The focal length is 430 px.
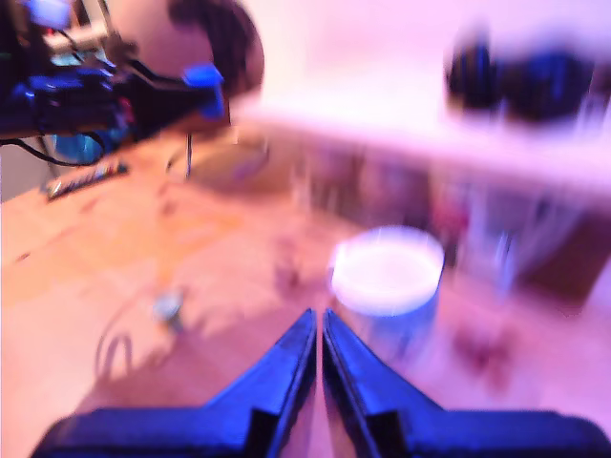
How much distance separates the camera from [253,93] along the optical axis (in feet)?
2.32

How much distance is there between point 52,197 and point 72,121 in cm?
49.2

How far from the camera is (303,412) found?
0.10 meters

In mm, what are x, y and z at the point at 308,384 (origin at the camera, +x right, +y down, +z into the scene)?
(-1, 37, 104)

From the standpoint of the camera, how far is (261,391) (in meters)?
0.08

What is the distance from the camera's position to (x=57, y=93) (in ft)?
1.23

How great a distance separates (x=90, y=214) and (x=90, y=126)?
1.209 ft

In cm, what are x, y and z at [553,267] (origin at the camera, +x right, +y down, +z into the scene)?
(24.5, 3.9, 44.3)

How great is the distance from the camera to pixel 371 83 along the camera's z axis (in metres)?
0.58

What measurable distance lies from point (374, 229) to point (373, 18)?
45.5 centimetres

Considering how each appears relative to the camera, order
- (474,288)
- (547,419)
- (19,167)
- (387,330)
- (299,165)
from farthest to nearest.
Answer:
(19,167), (299,165), (474,288), (387,330), (547,419)

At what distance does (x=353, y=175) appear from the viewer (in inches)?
20.01

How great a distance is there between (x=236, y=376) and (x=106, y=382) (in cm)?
12.4

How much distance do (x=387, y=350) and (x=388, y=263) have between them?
2.71 inches

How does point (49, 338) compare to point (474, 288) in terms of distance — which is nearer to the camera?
point (474, 288)

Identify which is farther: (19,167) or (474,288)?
(19,167)

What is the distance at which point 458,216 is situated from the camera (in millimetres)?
402

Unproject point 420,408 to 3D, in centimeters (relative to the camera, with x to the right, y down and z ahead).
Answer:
(1.9, 3.1, 7.5)

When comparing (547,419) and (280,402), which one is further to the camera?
(280,402)

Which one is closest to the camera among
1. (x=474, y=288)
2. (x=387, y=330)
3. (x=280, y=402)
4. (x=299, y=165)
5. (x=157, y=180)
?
(x=280, y=402)

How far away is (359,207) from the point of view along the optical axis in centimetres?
51.5

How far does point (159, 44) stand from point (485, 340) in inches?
22.11

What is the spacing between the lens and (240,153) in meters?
0.84
